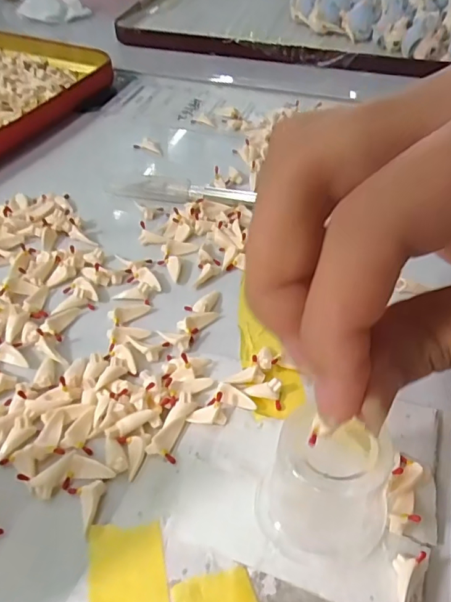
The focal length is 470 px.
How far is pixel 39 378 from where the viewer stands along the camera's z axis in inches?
6.80

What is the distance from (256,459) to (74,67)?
344 mm

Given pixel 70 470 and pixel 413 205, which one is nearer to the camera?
pixel 413 205

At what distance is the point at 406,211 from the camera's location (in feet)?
0.273

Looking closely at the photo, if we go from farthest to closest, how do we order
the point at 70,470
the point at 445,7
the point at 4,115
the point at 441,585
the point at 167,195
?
the point at 445,7
the point at 4,115
the point at 167,195
the point at 70,470
the point at 441,585

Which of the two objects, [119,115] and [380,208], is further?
[119,115]

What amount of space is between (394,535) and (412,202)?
0.307 ft

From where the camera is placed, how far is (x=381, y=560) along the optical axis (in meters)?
0.116

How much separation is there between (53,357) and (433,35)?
1.171 feet

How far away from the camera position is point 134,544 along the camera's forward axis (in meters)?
0.128

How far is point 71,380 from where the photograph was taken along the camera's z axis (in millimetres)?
171

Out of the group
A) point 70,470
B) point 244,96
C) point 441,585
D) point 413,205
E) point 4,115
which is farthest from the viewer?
point 244,96

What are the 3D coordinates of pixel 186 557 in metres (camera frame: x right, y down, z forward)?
(-0.011, 0.071, 0.123)

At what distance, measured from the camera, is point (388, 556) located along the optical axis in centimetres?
11.7

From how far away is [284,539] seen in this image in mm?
121

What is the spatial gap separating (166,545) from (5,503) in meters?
0.052

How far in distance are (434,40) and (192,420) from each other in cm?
35.3

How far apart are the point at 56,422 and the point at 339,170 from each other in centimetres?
12.0

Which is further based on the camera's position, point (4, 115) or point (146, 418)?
point (4, 115)

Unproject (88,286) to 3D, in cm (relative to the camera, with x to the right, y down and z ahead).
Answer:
(-5.6, -0.5, 20.8)

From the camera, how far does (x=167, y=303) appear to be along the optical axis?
0.203 meters

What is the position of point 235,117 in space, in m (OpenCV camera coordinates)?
(0.009, -0.117, 0.321)

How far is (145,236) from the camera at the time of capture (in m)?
0.231
